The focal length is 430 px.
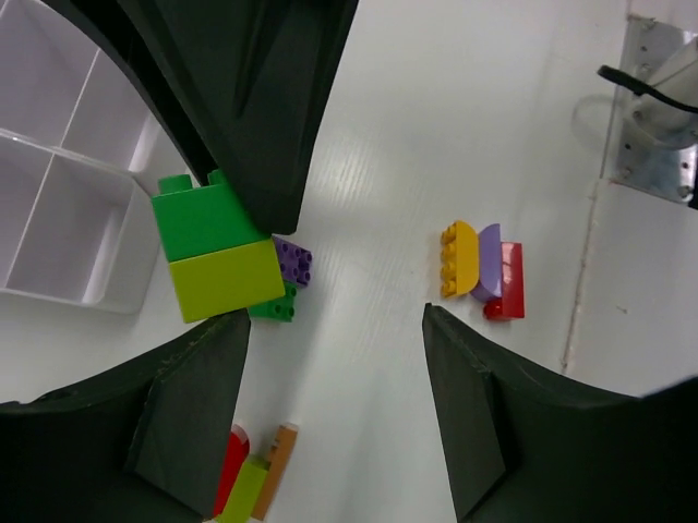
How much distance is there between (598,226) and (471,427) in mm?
374

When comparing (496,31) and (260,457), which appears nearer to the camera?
(260,457)

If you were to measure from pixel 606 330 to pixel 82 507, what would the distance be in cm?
41.0

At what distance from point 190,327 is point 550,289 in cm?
31.4

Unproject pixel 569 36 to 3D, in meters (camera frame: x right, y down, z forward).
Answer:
(0.231, -0.241, 0.451)

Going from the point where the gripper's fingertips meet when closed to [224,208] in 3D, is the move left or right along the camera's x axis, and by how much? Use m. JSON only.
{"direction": "left", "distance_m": 0.031}

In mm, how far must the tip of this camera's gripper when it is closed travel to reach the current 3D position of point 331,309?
215

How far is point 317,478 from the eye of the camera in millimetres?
332

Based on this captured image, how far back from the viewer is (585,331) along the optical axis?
0.374m

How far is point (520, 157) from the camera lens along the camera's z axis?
0.412 m

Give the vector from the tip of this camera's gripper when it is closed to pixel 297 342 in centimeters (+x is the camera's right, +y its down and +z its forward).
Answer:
(-4.0, 4.8, 20.5)

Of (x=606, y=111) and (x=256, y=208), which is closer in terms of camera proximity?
(x=256, y=208)

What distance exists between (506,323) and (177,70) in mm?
335

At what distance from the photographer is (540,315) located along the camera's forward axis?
1.237 ft

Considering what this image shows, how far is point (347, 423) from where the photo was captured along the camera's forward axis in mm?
343

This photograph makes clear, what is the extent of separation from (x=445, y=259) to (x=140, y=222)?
0.809 ft

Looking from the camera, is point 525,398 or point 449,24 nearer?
point 525,398

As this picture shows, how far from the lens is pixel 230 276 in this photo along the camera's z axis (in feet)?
0.421

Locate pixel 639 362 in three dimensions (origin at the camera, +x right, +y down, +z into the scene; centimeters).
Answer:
(25.1, 8.8, 37.1)

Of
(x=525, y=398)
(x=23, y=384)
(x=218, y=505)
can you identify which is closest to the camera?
(x=525, y=398)

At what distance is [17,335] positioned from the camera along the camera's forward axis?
1.100ft

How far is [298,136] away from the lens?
0.411 ft

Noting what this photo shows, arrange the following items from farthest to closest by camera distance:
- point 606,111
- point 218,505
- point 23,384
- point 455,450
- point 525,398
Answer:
point 606,111 > point 23,384 > point 218,505 > point 455,450 > point 525,398

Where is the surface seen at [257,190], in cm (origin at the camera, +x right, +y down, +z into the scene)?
(-2.7, -2.1, 12.2)

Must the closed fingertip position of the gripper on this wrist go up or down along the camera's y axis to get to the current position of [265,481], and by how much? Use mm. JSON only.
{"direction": "down", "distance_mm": 137}

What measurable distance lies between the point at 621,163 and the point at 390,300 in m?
0.265

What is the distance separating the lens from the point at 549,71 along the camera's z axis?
0.438m
